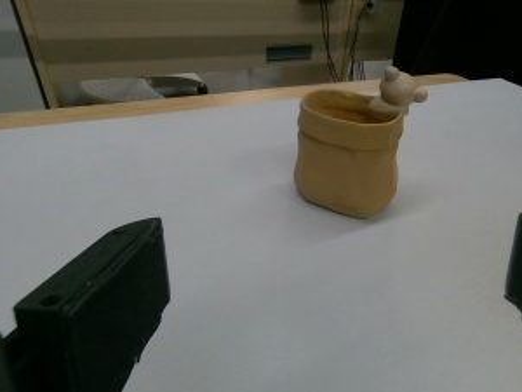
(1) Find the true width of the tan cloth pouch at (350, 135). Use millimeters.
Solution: About 72 mm.
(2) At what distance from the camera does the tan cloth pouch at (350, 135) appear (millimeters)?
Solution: About 255 mm.
